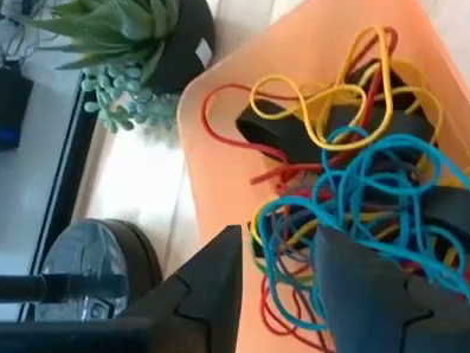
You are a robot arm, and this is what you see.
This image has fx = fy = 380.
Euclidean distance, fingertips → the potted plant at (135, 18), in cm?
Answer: 16.7 centimetres
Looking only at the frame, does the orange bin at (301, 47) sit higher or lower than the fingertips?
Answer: Higher
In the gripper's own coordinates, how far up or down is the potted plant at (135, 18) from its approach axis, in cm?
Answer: 6.5 centimetres up
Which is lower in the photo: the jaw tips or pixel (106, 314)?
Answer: Pixel (106, 314)
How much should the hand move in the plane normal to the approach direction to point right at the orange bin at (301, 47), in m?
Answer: 0.018 metres right; 0.050 metres up
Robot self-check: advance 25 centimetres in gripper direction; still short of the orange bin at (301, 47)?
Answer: No
